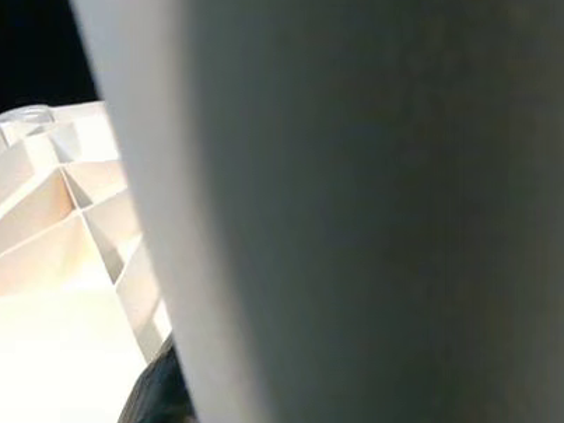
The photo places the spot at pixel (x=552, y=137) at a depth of 4.2 centimeters.
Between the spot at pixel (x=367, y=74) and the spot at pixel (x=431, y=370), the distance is 2.8 centimeters.
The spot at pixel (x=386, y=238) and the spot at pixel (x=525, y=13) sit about 2.0 centimeters from each other.
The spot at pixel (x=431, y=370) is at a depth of 5.1 centimeters.
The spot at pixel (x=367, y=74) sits 4.1 centimeters from the camera.
